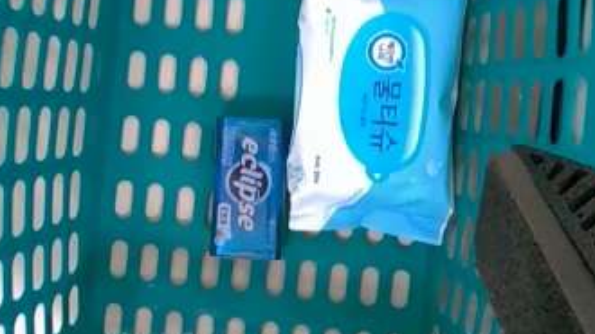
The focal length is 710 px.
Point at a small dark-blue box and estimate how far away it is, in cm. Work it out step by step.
Location: (247, 197)
Edge pixels: (245, 257), (254, 118)
Size in pixels = sqrt((254 - 245)^2 + (257 - 118)^2) = 139 px
Physical size: about 7.5 cm
Depth = focal length * physical size / size in pixels = 710 * 7.5 / 139 = 38.3 cm
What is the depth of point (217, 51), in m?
0.41
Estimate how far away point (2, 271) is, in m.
0.31
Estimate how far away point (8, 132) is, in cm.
30.7
